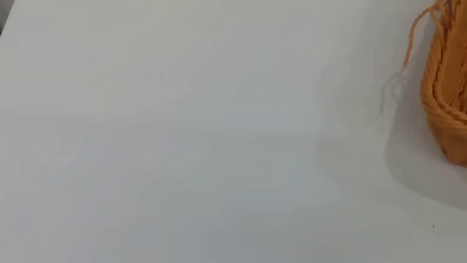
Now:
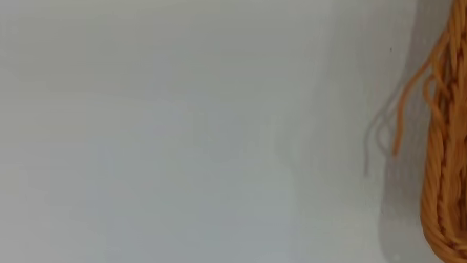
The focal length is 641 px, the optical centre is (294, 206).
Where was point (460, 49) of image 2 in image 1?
[458, 0]
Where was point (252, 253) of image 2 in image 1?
[285, 154]
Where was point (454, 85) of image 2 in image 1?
[453, 20]
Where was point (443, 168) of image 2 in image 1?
[439, 64]
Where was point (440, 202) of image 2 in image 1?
[435, 82]
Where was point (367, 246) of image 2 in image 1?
[376, 160]
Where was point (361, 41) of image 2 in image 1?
[386, 27]
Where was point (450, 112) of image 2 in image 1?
[448, 34]
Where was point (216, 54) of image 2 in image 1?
[277, 23]
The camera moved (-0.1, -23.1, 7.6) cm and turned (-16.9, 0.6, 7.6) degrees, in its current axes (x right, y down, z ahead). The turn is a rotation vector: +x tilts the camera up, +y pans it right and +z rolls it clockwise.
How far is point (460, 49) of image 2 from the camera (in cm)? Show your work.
In image 1: (458, 0)
Lens distortion: small
Corrected for the turn = (458, 0) rotated by (16.9, -0.6, -7.6) degrees = (430, -261)
Disparity in y = -261 − 49 = -310 px
Pixels from centre = -261 − 206 = -467 px
Depth = (focal length × move down − pixels from centre × move ahead) / disparity = (641 × (-23.1) − (-467) × 7.6) / (-310) = (-14807.1 − (-3549.2)) / (-310) = -11257.9 / (-310) = 36.3 cm
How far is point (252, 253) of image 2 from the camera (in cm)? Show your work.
In image 1: (285, 154)
Lens distortion: small
Corrected for the turn = (285, 154) rotated by (16.9, -0.6, -7.6) degrees = (257, -44)
Disparity in y = -44 − 253 = -297 px
Pixels from centre = -44 − 206 = -250 px
Depth = (focal length × move down − pixels from centre × move ahead) / disparity = (641 × (-23.1) − (-250) × 7.6) / (-297) = (-14807.1 − (-1900)) / (-297) = -12907.1 / (-297) = 43.5 cm
